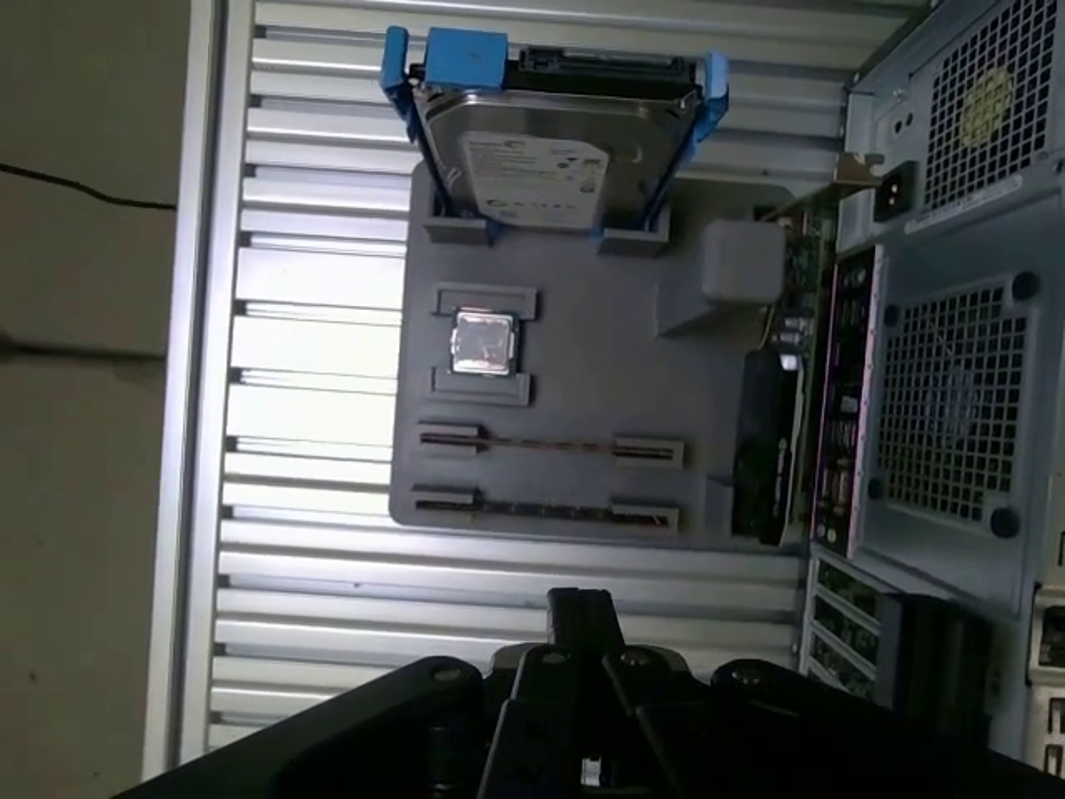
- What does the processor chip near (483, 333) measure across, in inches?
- About 1.4 inches.
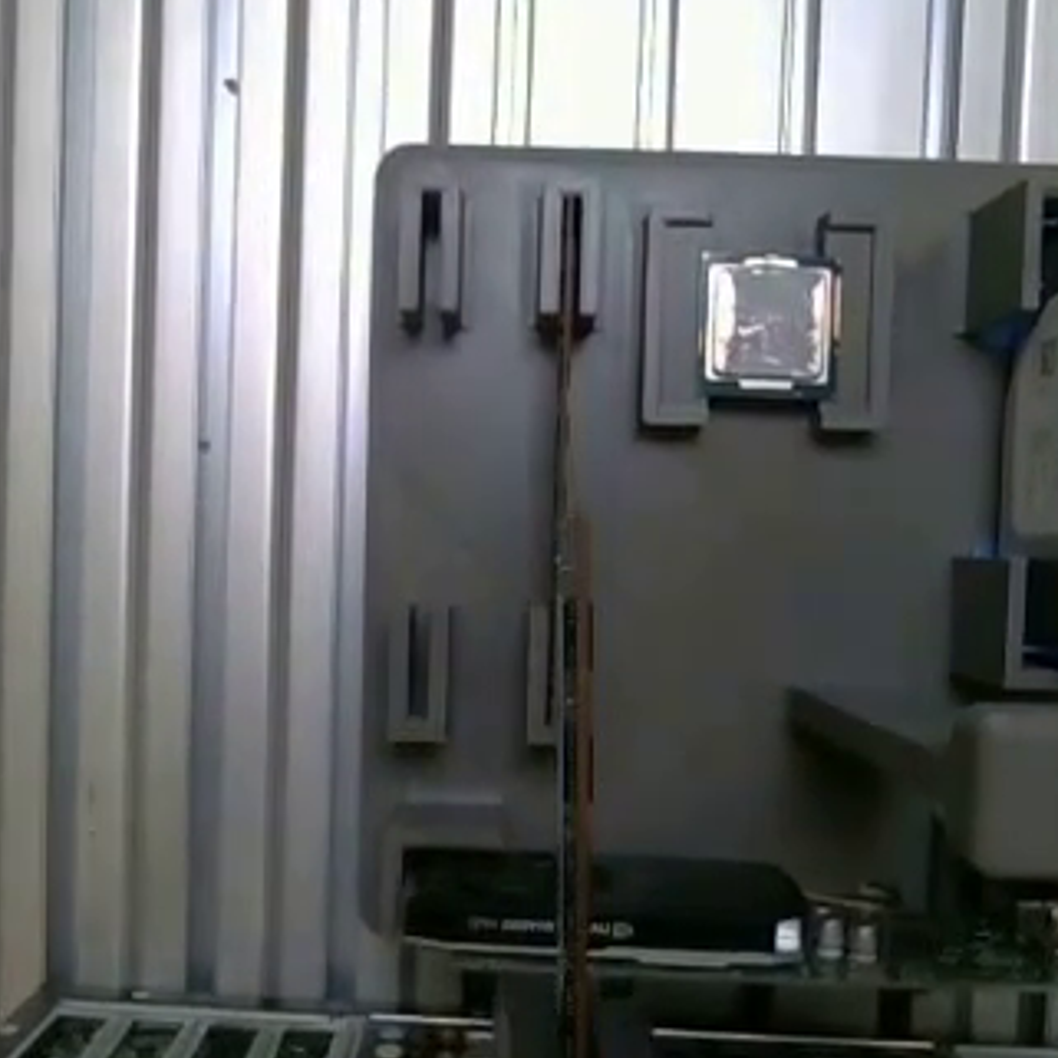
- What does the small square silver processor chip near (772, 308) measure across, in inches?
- About 1.4 inches.
